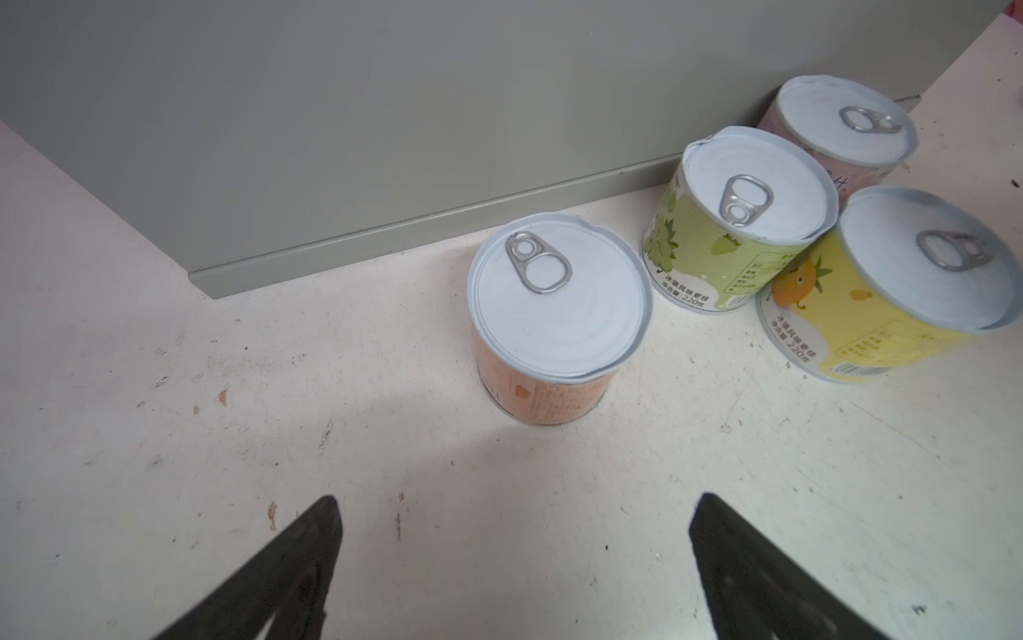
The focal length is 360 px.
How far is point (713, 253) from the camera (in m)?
0.176
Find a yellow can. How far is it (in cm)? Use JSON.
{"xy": [911, 281], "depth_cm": 15.3}
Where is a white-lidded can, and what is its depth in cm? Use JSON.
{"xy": [559, 287], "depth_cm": 14.6}
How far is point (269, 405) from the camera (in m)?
0.180
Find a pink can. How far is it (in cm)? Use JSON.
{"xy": [850, 127], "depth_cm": 20.1}
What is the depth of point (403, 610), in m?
0.145
